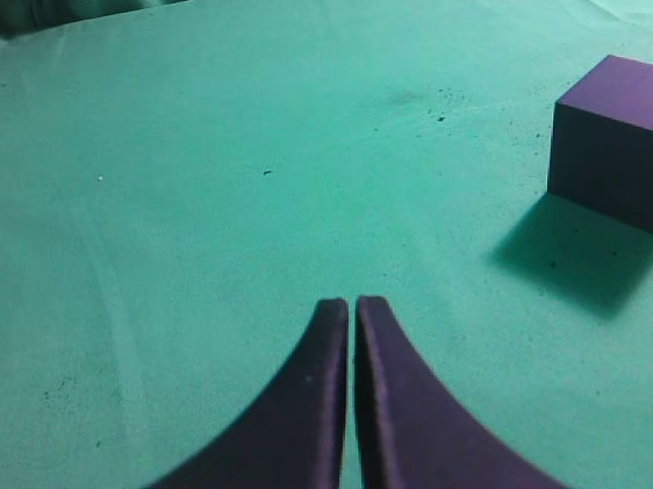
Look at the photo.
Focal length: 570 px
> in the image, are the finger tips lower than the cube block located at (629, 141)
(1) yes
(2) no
(1)
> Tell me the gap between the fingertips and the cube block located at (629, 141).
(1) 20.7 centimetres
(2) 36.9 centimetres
(1)
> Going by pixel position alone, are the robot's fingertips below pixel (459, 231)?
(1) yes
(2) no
(1)
